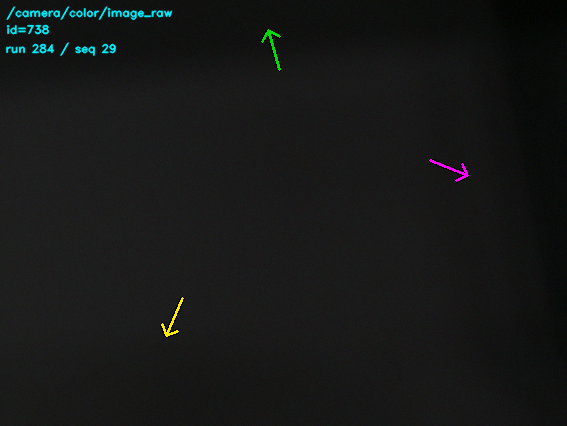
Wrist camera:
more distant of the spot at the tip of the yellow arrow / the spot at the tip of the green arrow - The spot at the tip of the green arrow
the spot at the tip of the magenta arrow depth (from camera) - 17.2 cm
